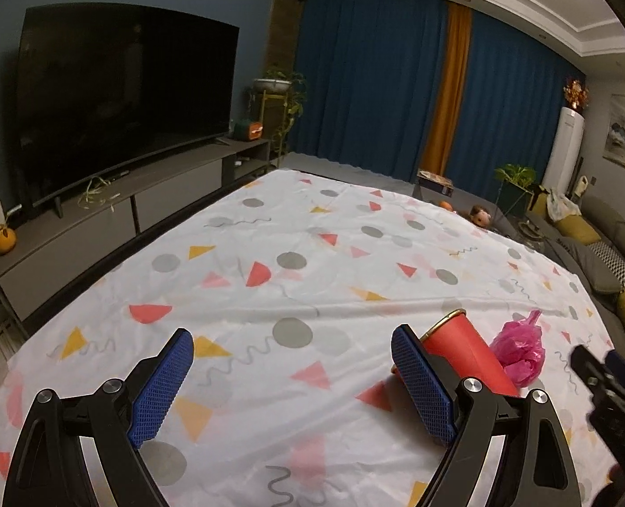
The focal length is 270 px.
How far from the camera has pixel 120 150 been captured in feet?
3.290

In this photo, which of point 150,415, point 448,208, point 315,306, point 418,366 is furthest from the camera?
point 448,208

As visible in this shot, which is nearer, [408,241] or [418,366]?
[418,366]

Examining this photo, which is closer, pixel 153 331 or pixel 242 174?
pixel 153 331

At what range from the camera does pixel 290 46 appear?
2.402 meters

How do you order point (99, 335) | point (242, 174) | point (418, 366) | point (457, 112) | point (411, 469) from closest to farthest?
point (418, 366)
point (411, 469)
point (99, 335)
point (242, 174)
point (457, 112)

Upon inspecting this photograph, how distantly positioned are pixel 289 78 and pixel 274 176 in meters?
1.931

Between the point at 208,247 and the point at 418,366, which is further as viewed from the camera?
the point at 208,247

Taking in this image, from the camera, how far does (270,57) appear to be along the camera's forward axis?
2.103 m

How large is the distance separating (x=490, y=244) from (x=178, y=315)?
502 mm

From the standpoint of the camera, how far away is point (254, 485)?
107mm

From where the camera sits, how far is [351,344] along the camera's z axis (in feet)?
0.683

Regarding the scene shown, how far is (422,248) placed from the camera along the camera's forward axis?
36.2 centimetres

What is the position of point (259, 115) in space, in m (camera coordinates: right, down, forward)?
(-0.415, -1.130, 1.975)

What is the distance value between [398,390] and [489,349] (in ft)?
0.240

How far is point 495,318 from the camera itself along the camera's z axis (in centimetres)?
25.9

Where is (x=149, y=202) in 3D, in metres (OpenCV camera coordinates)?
(-0.732, -0.236, 1.054)

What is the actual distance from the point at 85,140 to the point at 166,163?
50.9 cm

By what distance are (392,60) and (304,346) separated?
3.216 m

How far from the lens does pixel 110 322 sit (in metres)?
0.174

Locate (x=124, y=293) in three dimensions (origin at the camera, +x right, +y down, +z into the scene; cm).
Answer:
(-17.1, 3.6, 20.3)

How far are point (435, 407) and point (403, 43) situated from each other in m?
3.340

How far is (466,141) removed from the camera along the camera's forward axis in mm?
2537
